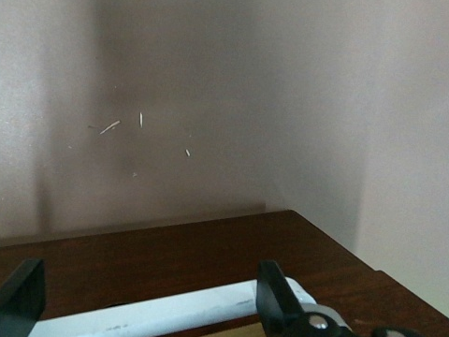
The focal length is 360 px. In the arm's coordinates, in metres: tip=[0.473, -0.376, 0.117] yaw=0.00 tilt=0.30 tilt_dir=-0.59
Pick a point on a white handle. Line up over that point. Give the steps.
White handle: at (153, 320)
Where the gripper would land: (120, 174)
Gap right in the image ≈ -0.002 m
Gap up in the image ≈ -0.017 m
Image right, in the arm's axes = (cos(yaw), sin(yaw)) = (cos(0.00), sin(0.00)) = (1.000, 0.000)
Image up, in the arm's axes = (-sin(yaw), cos(yaw)) = (0.000, 1.000)
Move = gap right × image right + gap up × image up = -0.002 × (1.000, 0.000) + (-0.017) × (0.000, 1.000) = (-0.002, -0.017) m
New position = tip + move = (0.473, -0.376) + (-0.002, -0.017) = (0.471, -0.393) m
Distance to move = √((-0.002)² + (-0.017)²) = 0.017 m
Lined up already (within 0.02 m)? 0.017 < 0.02, so yes
